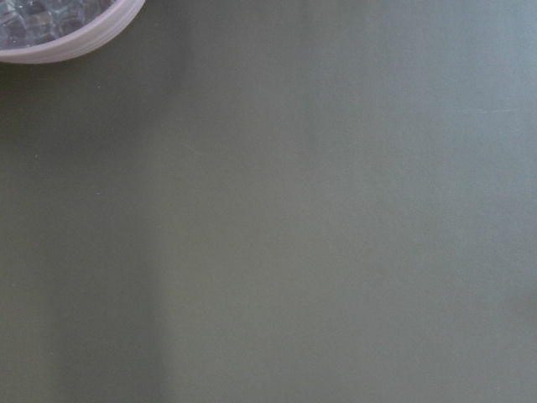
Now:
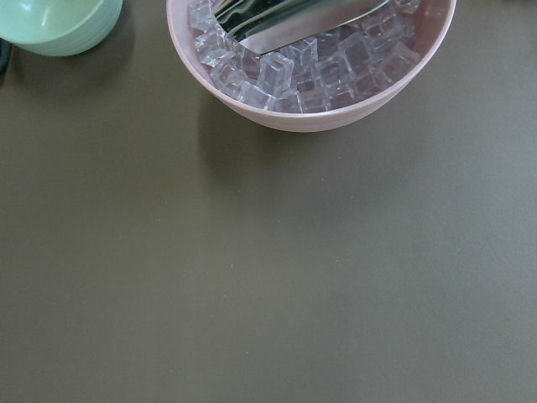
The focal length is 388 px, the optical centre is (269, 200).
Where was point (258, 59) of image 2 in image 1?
out of view
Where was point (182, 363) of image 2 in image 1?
out of view
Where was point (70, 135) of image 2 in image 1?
out of view
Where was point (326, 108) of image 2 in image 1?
[55, 36]
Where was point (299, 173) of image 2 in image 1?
[54, 104]
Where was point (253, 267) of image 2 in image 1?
[12, 204]
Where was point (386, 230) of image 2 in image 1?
[146, 162]
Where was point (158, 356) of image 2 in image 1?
out of view
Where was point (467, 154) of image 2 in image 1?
[224, 84]
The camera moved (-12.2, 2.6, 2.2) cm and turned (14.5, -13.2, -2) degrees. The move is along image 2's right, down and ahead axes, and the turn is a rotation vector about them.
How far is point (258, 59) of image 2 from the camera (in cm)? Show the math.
Same point in image 1: out of view, so can't triangulate
Depth ≈ 30.1 cm
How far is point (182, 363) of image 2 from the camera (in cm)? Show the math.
Same point in image 1: out of view, so can't triangulate
Depth ≈ 31.4 cm
